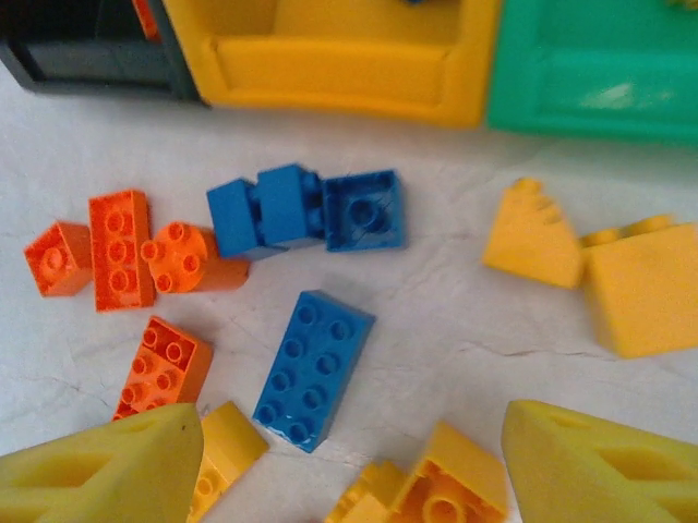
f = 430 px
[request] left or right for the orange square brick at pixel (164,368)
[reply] Left.
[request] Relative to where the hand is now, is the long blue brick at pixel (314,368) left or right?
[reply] Left.
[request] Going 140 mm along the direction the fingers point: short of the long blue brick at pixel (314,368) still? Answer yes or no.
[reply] No.
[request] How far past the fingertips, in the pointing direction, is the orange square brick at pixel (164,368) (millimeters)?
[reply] 98 mm.
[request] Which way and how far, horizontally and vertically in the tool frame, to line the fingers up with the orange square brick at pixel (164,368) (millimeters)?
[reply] Left: 91 mm; down: 68 mm.
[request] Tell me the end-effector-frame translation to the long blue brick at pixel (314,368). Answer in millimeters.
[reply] Left: 14 mm; down: 47 mm; forward: 74 mm.
